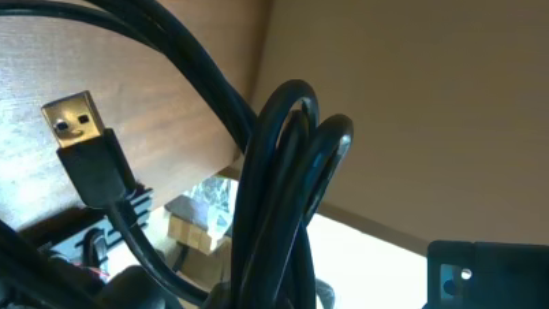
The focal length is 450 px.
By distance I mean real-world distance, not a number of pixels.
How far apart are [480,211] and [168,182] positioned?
0.542 m

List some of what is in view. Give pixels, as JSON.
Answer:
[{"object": "USB plug", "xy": [81, 141]}]

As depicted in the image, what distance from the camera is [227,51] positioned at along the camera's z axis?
0.709 m

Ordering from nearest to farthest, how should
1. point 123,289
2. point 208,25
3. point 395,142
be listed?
1. point 123,289
2. point 208,25
3. point 395,142

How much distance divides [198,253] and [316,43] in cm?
233.7

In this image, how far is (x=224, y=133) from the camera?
2.657 feet

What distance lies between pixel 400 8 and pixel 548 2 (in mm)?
217

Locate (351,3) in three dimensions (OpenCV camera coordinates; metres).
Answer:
(0.136, -0.268, 0.789)

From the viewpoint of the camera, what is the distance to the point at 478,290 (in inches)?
7.13

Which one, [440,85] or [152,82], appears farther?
[440,85]

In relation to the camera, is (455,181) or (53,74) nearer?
(53,74)

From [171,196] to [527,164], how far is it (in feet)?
1.935

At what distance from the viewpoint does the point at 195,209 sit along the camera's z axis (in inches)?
98.02

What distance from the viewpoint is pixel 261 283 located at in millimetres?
82

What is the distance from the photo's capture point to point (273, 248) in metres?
0.085

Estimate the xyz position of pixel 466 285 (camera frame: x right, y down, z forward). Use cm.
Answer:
(7.8, 5.3, 18.4)

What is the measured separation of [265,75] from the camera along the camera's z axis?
2.877ft

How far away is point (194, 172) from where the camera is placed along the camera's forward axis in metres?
0.744
